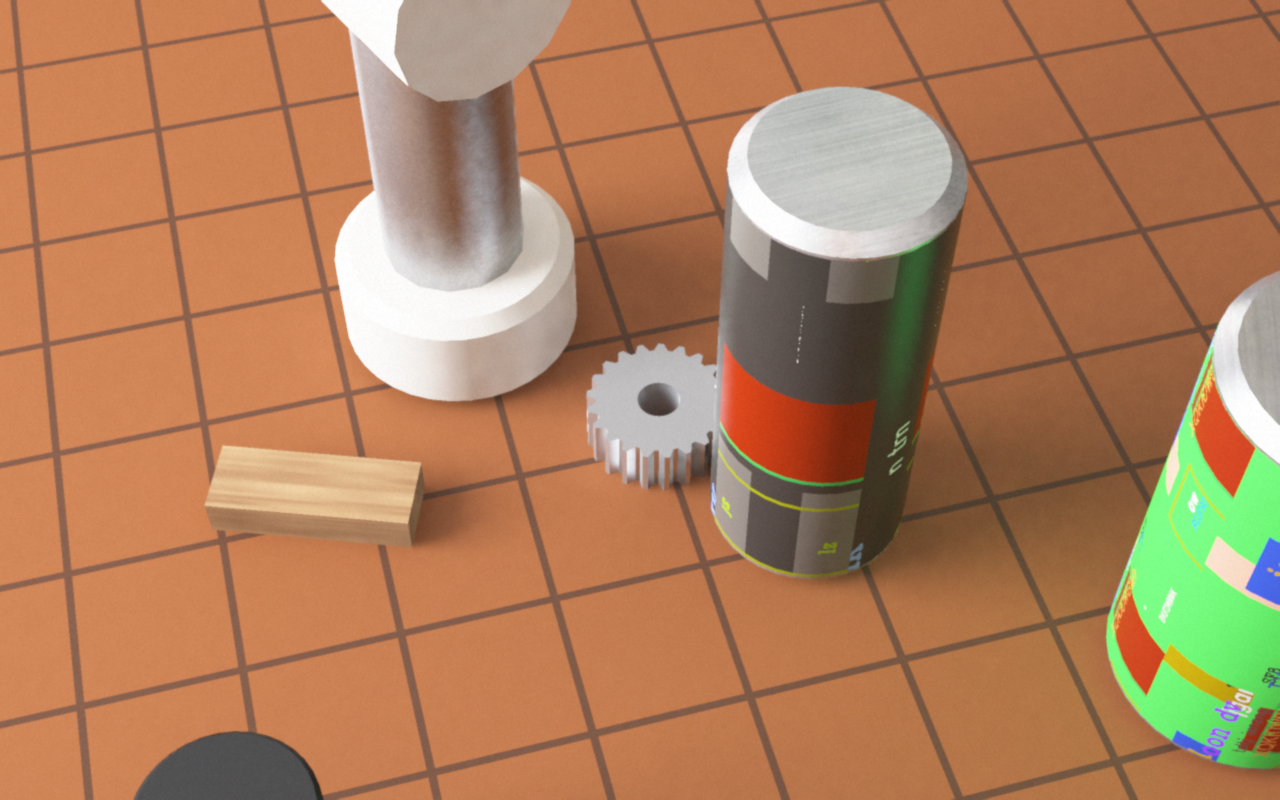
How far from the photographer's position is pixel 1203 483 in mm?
404

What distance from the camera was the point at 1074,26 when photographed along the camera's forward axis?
0.64 metres

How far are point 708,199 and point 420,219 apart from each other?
0.403ft

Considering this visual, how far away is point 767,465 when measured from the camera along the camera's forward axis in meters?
0.46

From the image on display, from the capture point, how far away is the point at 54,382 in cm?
54.0

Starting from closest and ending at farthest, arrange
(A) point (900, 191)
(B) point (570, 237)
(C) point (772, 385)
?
(A) point (900, 191), (C) point (772, 385), (B) point (570, 237)

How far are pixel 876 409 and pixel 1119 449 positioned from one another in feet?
0.39

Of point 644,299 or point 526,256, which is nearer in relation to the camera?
point 526,256

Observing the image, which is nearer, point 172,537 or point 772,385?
point 772,385

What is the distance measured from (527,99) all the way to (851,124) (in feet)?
0.72

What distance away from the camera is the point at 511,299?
0.51m

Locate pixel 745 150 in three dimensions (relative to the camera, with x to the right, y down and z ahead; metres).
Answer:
(0.023, -0.055, 0.409)

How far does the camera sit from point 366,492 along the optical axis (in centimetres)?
50.2

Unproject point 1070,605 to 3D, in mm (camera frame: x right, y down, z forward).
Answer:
(114, 55, 494)

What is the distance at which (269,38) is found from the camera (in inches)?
24.89

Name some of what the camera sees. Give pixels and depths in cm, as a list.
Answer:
- gear (653, 416): 51.3 cm

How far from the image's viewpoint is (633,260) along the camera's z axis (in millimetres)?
570

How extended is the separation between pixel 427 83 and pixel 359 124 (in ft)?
0.58
